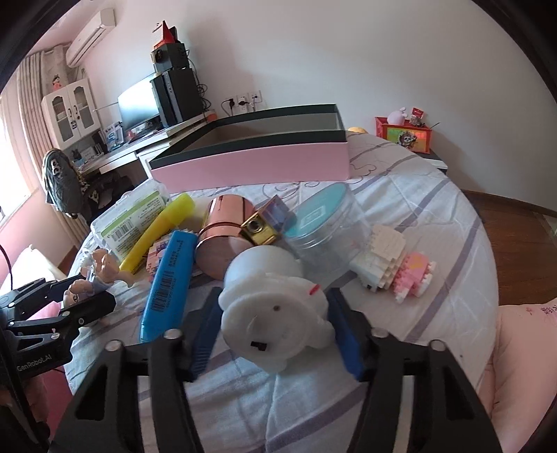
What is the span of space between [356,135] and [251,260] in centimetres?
35.3

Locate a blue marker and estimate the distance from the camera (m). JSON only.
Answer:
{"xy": [171, 282], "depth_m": 0.124}

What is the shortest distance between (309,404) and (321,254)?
0.266ft

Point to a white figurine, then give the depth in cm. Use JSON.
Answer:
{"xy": [275, 314], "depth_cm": 8.0}

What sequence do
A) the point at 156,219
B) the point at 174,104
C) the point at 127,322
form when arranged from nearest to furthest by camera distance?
the point at 127,322 → the point at 156,219 → the point at 174,104

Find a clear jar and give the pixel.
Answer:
[324, 223]

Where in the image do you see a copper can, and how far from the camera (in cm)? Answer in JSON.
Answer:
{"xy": [223, 237], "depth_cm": 13.2}

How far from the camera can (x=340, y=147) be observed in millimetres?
205

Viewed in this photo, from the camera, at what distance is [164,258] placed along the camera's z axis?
0.435 ft

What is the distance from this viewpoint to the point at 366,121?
3.720 ft

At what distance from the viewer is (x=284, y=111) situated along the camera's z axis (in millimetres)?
387

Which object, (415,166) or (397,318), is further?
(415,166)

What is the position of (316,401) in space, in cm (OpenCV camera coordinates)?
(2.0, 7.7, 7.9)

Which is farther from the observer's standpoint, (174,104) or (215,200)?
(174,104)

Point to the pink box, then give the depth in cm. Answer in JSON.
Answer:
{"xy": [258, 164], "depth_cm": 23.9}

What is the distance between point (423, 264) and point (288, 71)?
1.399 m

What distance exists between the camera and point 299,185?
0.773ft

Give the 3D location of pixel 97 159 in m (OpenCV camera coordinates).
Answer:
(-1.793, -0.801, 1.507)

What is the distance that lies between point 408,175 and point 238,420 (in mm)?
277

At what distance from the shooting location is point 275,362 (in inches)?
3.52

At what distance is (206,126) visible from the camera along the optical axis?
1.332ft

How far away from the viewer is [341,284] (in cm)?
12.9
